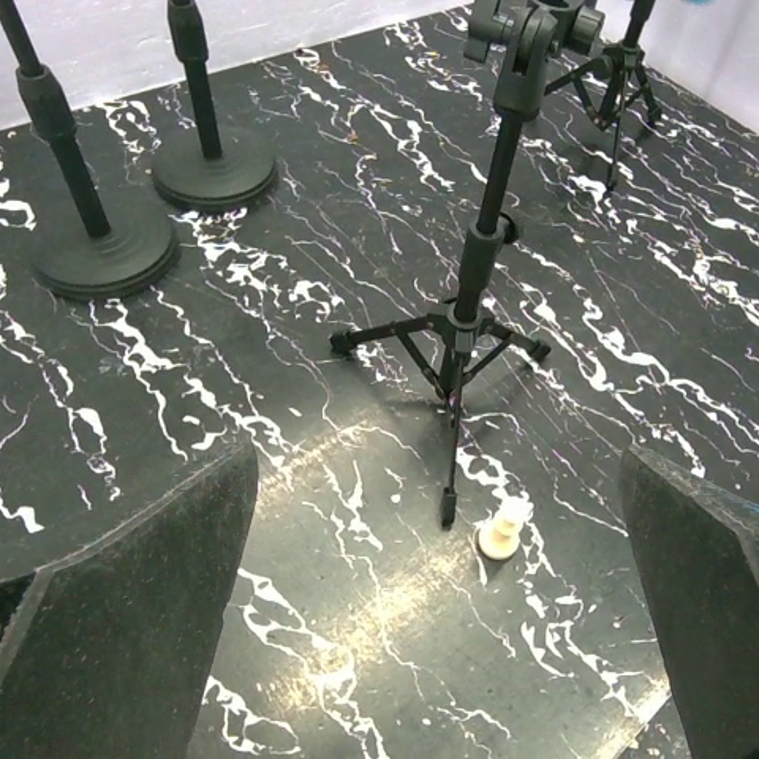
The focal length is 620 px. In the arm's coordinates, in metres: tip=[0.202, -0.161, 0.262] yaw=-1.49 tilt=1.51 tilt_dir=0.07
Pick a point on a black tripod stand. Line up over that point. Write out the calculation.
Black tripod stand: at (459, 320)
Going straight down, the gripper lands at: (377, 674)
Offset right in the image ≈ 0.031 m
Offset up in the image ≈ 0.178 m
Image right, in the arm's axes = (cos(yaw), sin(yaw)) = (cos(-1.49), sin(-1.49)) = (0.081, -0.997)
Image up, in the arm's axes = (-sin(yaw), cos(yaw)) = (0.997, 0.081)
Move = offset right × image right + offset up × image up = 0.031 × (0.081, -0.997) + 0.178 × (0.997, 0.081) = (0.180, -0.016) m
Target = tip + move = (0.202, -0.161) + (0.180, -0.016) = (0.382, -0.177) m
Length of the move = √(0.180² + (-0.016)²) = 0.181 m
Lined up before moving (within 0.02 m)? 0.181 ≥ 0.02, so no
